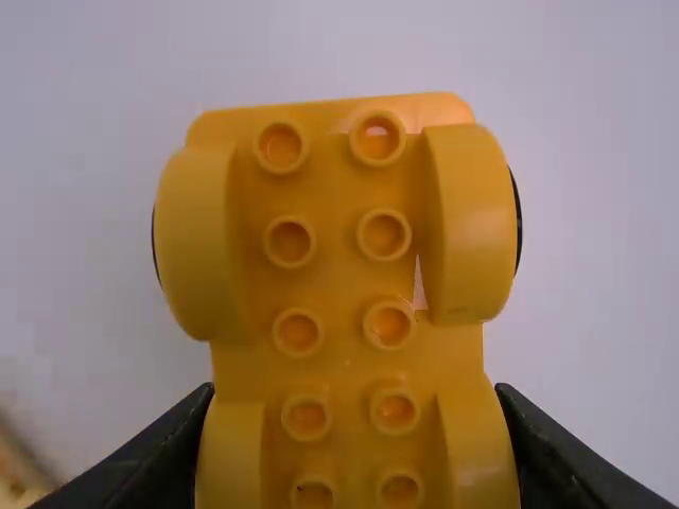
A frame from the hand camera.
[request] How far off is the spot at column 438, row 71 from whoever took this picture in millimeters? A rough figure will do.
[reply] 216
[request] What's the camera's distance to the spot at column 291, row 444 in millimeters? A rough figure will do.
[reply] 81
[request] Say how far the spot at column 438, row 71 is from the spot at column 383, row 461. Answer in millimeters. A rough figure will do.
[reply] 197
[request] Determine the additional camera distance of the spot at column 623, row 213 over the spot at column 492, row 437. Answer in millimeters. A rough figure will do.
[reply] 151
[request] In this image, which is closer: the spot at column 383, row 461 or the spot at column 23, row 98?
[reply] spot at column 383, row 461
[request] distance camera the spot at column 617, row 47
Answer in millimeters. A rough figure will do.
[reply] 219
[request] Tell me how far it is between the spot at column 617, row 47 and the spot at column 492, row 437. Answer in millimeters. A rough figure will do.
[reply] 236
